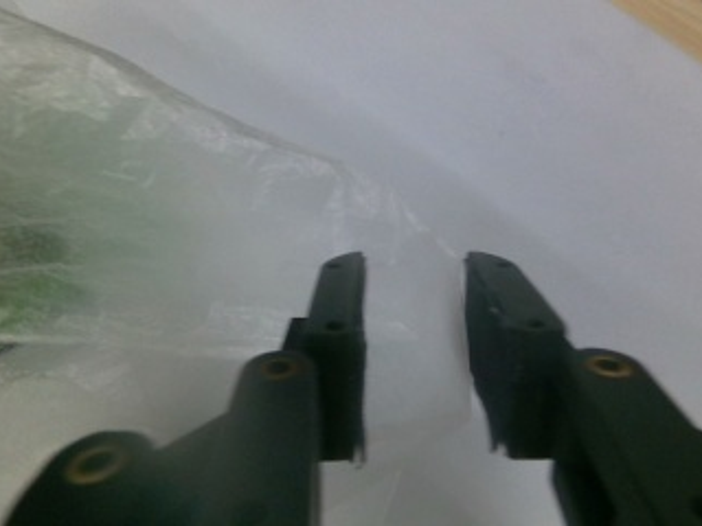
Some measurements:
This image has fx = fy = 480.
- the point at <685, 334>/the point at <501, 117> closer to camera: The point at <685, 334>.
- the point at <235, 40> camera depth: 231 mm.
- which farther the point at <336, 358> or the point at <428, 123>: The point at <428, 123>.
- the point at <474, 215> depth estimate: 188 mm.
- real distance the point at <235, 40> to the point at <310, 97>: 51 mm.
